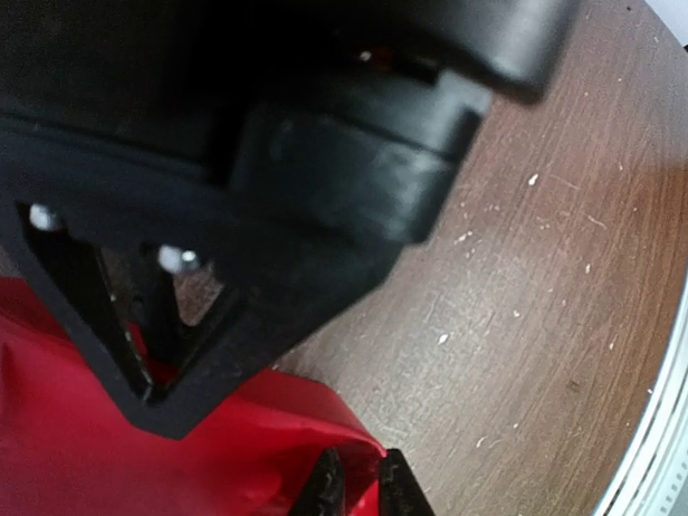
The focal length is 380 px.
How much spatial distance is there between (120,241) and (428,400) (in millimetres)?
157

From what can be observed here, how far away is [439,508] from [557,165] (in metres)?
0.206

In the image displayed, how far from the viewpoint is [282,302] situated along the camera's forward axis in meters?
0.043

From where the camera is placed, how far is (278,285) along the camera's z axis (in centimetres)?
4.0

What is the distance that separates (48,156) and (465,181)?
0.179 m

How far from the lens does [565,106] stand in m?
0.206

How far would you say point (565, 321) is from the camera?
0.613ft

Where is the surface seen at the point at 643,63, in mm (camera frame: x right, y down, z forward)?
(279, -188, 244)

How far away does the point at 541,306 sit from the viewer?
7.24 inches

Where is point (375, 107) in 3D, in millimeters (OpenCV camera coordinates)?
(3, -13, 31)

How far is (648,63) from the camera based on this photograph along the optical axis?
24.6cm

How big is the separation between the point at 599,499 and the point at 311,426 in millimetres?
238

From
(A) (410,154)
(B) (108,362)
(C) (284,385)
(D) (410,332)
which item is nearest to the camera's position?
(A) (410,154)

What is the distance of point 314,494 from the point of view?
68 millimetres

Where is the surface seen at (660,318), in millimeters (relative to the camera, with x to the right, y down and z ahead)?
(235, 43, 209)

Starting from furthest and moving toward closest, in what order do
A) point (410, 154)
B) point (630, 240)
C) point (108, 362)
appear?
point (630, 240)
point (108, 362)
point (410, 154)

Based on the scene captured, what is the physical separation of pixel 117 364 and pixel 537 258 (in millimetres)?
195

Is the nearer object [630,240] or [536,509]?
[536,509]

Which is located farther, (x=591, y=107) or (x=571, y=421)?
(x=591, y=107)

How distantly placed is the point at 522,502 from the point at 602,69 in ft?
1.030

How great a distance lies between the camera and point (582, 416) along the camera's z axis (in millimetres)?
184

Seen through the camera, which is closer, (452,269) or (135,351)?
(135,351)

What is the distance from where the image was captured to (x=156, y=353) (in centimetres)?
8.8
